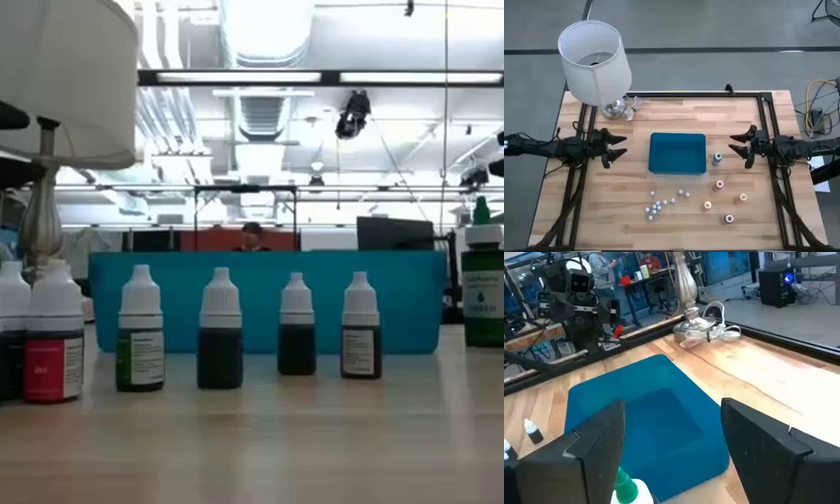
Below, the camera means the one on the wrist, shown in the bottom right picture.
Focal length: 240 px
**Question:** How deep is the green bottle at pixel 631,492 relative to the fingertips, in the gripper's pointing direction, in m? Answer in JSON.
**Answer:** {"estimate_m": 0.021}

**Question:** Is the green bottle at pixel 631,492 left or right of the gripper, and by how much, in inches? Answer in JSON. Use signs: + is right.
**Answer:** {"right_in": -1.0}

